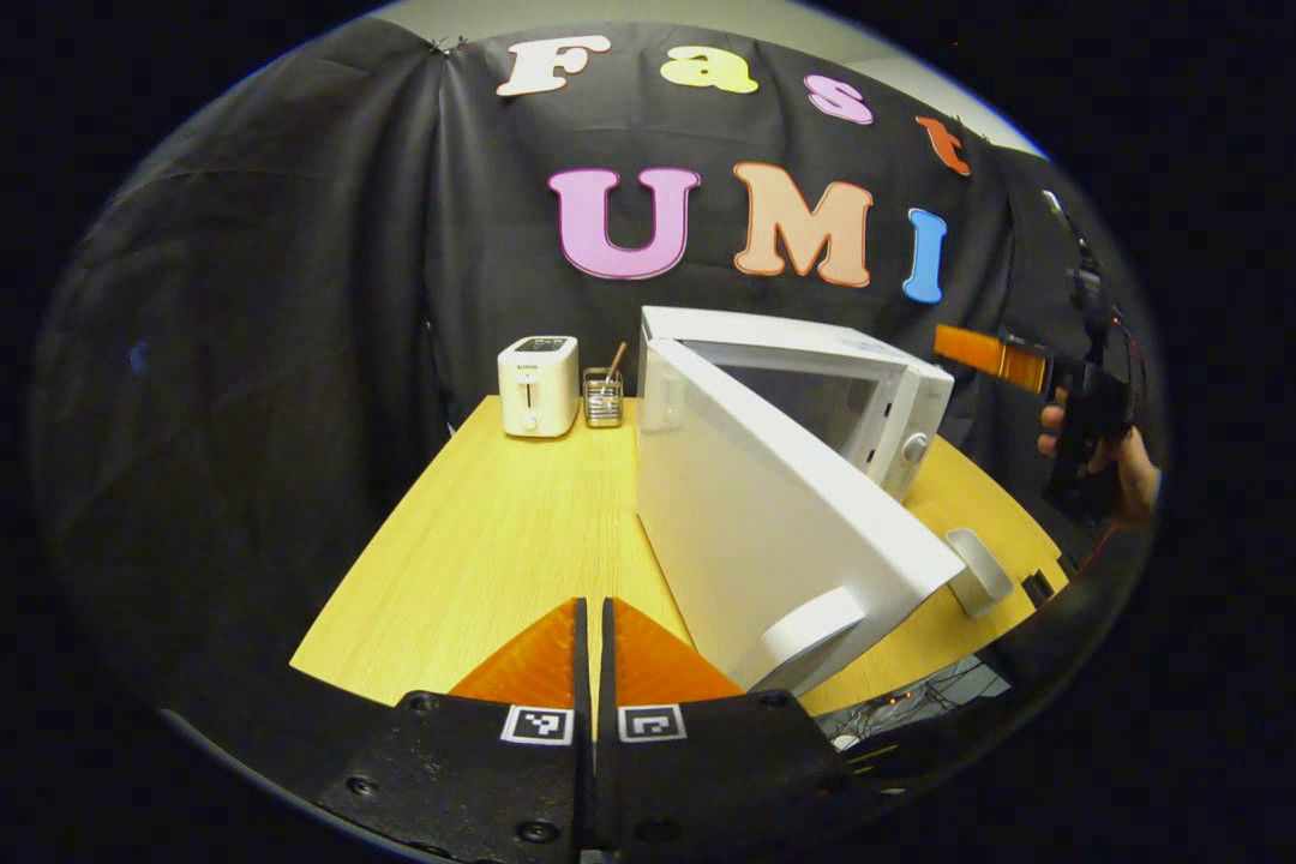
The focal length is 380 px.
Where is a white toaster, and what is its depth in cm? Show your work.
Pixel: (537, 361)
Edges: (499, 388), (577, 385)
Size in the image = sqrt((577 - 499)**2 + (388 - 385)**2) = 78 px
Physical size ~ 13.0 cm
Depth = focal length * physical size / size in the image = 380 * 13.0 / 78 = 63.3 cm
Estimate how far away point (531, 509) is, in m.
0.47
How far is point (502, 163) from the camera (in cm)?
59.7
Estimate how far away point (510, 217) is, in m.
0.67
